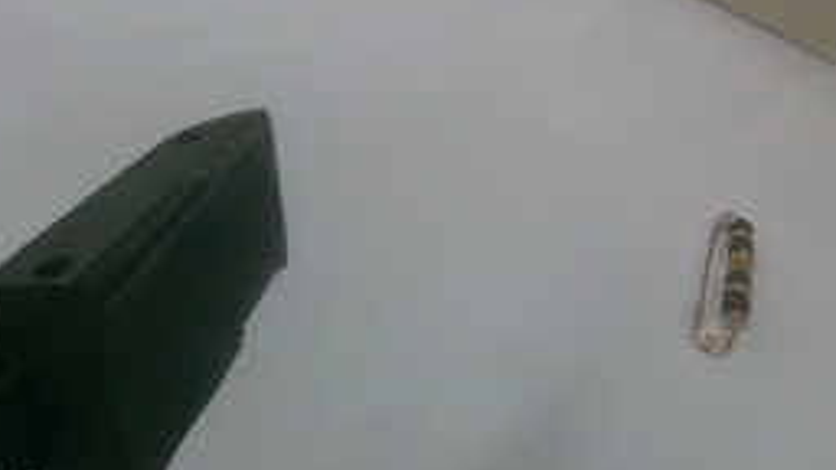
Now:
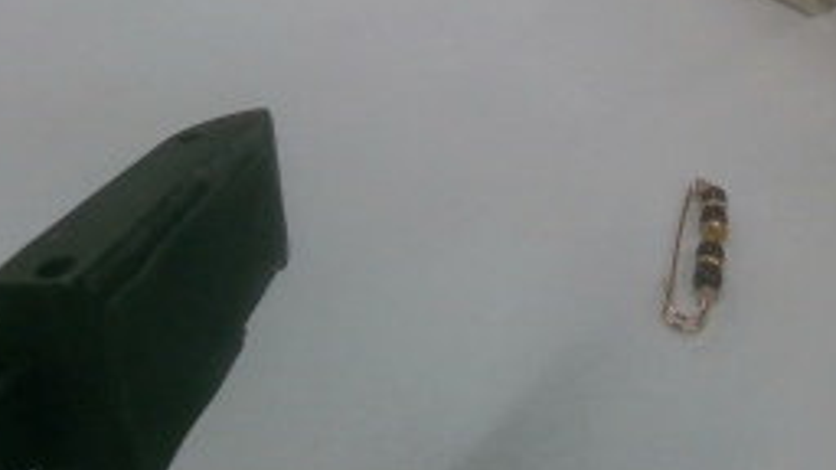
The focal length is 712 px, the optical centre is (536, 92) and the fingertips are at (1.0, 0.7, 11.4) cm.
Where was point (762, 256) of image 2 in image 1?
[788, 284]
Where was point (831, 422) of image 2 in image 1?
out of view
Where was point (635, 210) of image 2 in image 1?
[664, 238]
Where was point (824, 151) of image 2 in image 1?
out of view
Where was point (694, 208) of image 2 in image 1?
[722, 239]
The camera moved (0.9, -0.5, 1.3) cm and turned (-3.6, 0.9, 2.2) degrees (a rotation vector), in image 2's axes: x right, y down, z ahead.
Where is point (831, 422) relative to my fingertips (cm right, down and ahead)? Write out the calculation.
Match in image 1: out of view, so can't triangulate
Depth by eye ≈ 16.2 cm
Right of the camera = (x − centre x) × depth ÷ focal length = (831 − 536) × 16.2 ÷ 712 = 6.7 cm
Down from the camera = (y − centre y) × depth ÷ focal length = (422 − 92) × 16.2 ÷ 712 = 7.5 cm
Offset = (right, down, depth) − fingertips = (6.7, 7.5, 16.2) − (1.0, 0.7, 11.4) = (5.7, 6.8, 4.8) cm
Between the fingers? no
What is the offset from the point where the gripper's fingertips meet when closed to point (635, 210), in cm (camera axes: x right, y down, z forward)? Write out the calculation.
Match in image 1: (664, 238)
Lens distortion: small
With the camera's turn undone = (664, 238) rotated by (3.6, -0.9, -2.2) degrees = (656, 187)
Shift in y = 187 − 210 = -23 px
Pixels from centre = 187 − 92 = 95 px
Depth = (focal length × move down − pixels from centre × move ahead) ÷ shift = (712 × (-0.5) − 95 × 1.3) ÷ (-23) = (-356 − 123.5) ÷ (-23) = -479.5 ÷ (-23) = 20.8 cm
Right of the camera = (x − centre x) × depth ÷ focal length = (635 − 536) × 20.8 ÷ 712 = 2.9 cm
Down from the camera = (y − centre y) × depth ÷ focal length = (210 − 92) × 20.8 ÷ 712 = 3.4 cm
Offset = (right, down, depth) − fingertips = (2.9, 3.4, 20.8) − (1.0, 0.7, 11.4) = (1.9, 2.7, 9.4) cm
Between the fingers? no
